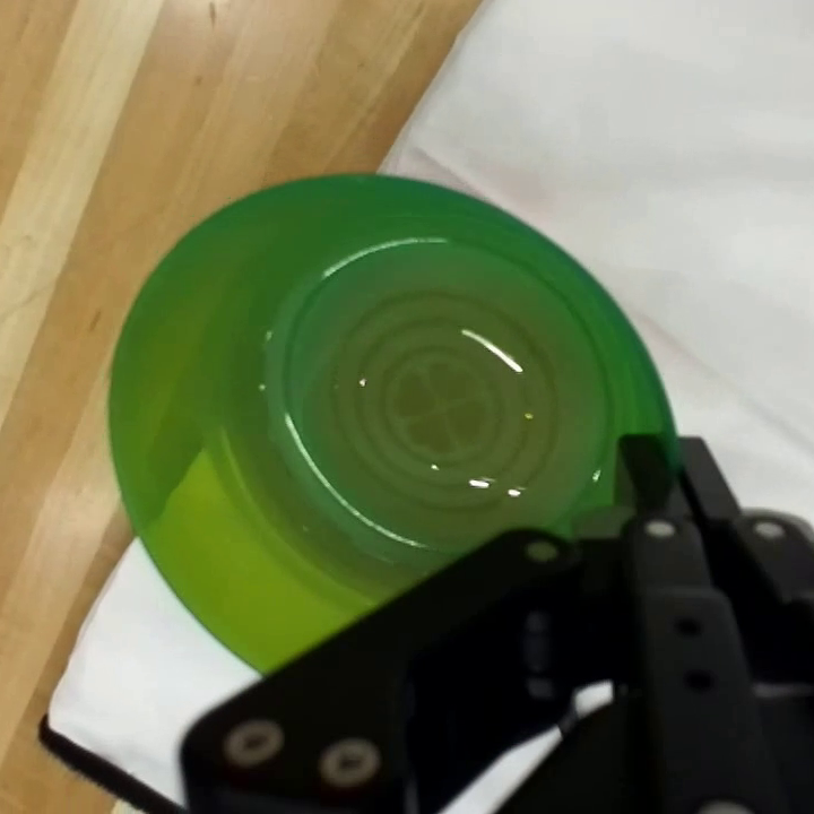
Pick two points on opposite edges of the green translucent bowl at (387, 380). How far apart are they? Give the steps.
Real size ≈ 12.2 cm
Opposite edges: (123, 496), (591, 278)
Apparent size = √((591 − 123)² + (496 − 278)²) = 516 px
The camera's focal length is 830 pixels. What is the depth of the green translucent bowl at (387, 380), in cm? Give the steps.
Depth = focal length × real size ÷ apparent size = 830 × 12.2 ÷ 516 = 19.6 cm
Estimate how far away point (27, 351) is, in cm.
31.5
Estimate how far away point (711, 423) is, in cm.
28.2
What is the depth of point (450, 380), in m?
0.20
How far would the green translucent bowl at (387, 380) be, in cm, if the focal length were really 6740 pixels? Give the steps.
Depth = focal length × real size ÷ apparent size = 6740 × 12.2 ÷ 516 = 159.4 cm
